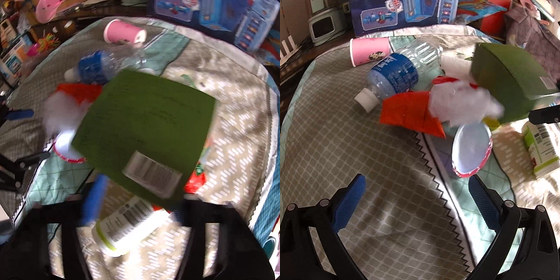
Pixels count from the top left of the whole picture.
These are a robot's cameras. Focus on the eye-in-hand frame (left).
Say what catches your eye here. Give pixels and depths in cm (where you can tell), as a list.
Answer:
- red wrapper (195, 181): 15.0 cm
- flat green box (145, 120)

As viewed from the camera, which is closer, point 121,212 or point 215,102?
point 215,102

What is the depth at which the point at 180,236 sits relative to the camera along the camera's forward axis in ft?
0.502

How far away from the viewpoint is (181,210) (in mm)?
74

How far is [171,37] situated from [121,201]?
0.416m

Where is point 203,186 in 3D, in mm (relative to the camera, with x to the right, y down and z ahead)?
(97, 71, 176)

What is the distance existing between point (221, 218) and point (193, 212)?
0.068ft

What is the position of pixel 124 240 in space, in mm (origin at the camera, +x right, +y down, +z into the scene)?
(-15, 110, 112)

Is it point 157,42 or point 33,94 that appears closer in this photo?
point 33,94

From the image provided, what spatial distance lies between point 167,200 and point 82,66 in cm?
22.5

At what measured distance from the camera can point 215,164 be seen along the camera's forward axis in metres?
0.186

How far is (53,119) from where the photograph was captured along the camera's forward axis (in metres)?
0.126

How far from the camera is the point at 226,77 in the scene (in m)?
0.231

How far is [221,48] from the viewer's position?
26.4cm

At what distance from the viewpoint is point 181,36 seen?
29.2cm

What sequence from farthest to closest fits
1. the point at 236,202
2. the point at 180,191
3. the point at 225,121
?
1. the point at 225,121
2. the point at 236,202
3. the point at 180,191

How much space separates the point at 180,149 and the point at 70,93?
180mm

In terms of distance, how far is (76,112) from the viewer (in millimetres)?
134
